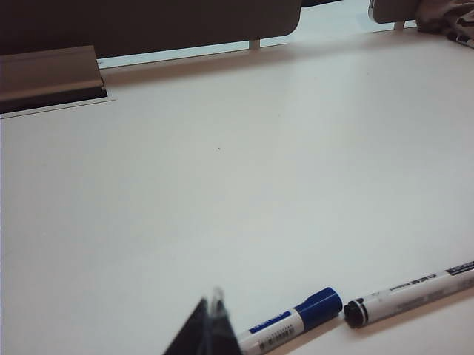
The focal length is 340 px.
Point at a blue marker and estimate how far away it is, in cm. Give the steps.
Pixel: (321, 306)
Edges: (284, 312), (296, 335)
Size in pixels = √((296 - 284)² + (335 - 312)²) = 26 px
Real size ≈ 1.5 cm
Distance from the camera = focal length · real size / size in pixels = 340 · 1.5 / 26 = 19.6 cm
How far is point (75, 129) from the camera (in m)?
0.440
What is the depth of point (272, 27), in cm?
70.1
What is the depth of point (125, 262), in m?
0.263
